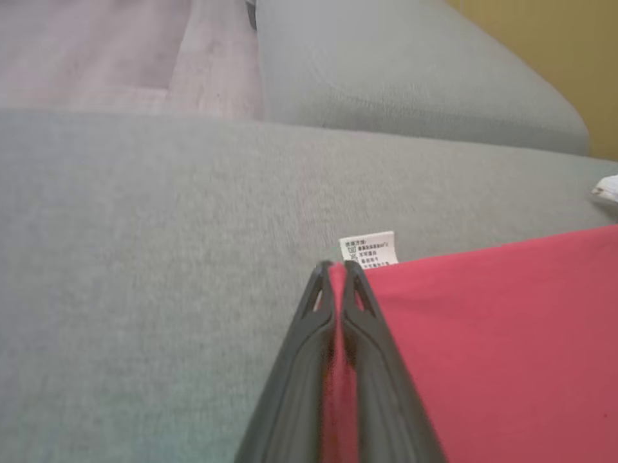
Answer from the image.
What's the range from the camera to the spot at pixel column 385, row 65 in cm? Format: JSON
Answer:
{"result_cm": 51.9}
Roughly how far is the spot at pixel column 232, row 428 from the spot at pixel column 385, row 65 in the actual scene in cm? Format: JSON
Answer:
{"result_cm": 55.5}
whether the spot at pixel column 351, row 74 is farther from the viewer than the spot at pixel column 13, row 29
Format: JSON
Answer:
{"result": false}
